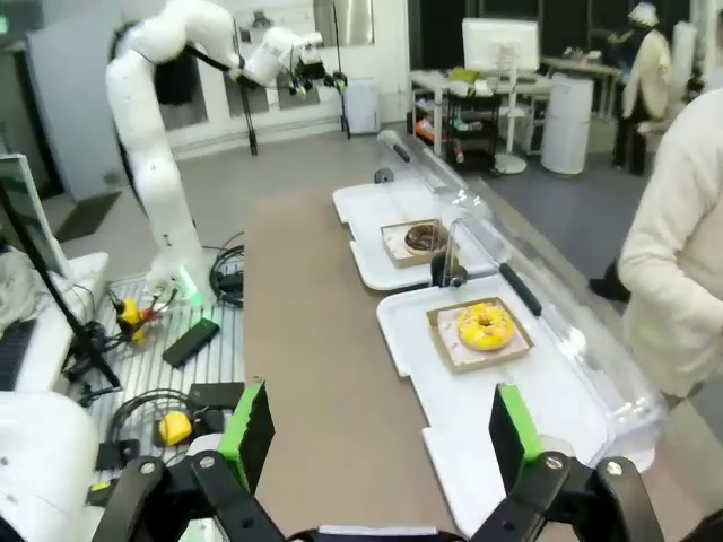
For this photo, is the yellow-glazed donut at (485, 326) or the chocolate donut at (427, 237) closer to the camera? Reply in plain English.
Of the chocolate donut at (427, 237) and the yellow-glazed donut at (485, 326), the one nearer the lens is the yellow-glazed donut.

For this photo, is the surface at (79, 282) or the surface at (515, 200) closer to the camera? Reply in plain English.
Of the surface at (515, 200) and the surface at (79, 282), the one nearer the lens is the surface at (79, 282).

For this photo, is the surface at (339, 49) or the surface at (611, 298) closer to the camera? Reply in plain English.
Of the surface at (611, 298) and the surface at (339, 49), the one nearer the lens is the surface at (611, 298).

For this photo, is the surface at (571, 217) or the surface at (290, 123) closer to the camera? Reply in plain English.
Of the surface at (290, 123) and the surface at (571, 217), the one nearer the lens is the surface at (571, 217).

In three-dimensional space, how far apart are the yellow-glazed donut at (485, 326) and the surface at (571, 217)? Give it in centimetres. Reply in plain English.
Taking depth into account, the yellow-glazed donut at (485, 326) and the surface at (571, 217) are 248 centimeters apart.

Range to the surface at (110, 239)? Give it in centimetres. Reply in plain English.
The distance from the camera to the surface at (110, 239) comes out to 295 centimeters.

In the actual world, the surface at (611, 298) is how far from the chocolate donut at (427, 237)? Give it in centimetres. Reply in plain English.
The Euclidean distance from the surface at (611, 298) to the chocolate donut at (427, 237) measures 164 centimeters.

